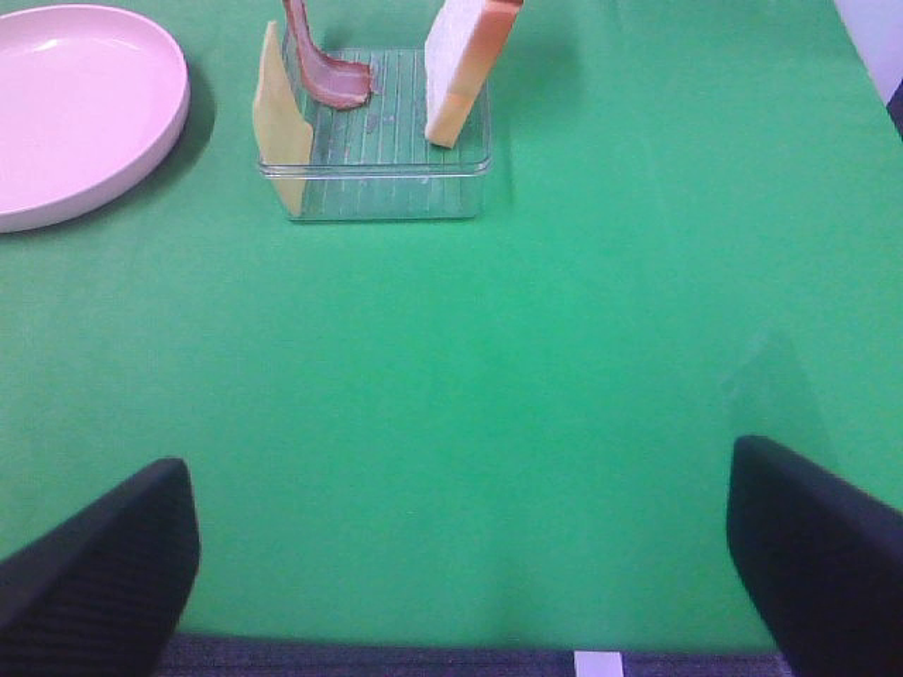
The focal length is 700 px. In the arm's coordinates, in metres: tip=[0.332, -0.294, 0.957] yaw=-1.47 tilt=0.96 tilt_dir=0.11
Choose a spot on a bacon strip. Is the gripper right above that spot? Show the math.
Bacon strip: at (340, 83)
Spot straight below the gripper: (448, 674)
Offset right in the picture ≈ -0.073 m
Offset up in the picture ≈ 0.375 m
Picture right, in the arm's axes = (cos(yaw), sin(yaw)) = (cos(-1.47), sin(-1.47)) = (0.101, -0.995)
Picture up, in the arm's axes = (-sin(yaw), cos(yaw)) = (0.995, 0.101)
Move = offset right × picture right + offset up × picture up = -0.073 × (0.101, -0.995) + 0.375 × (0.995, 0.101) = (0.366, 0.111) m
Goal = tip + move = (0.332, -0.294) + (0.366, 0.111) = (0.698, -0.183) m
Distance to move = √(0.366² + 0.111²) = 0.382 m
Lined up (within 0.02 m)? 0.382 ≥ 0.02, so no
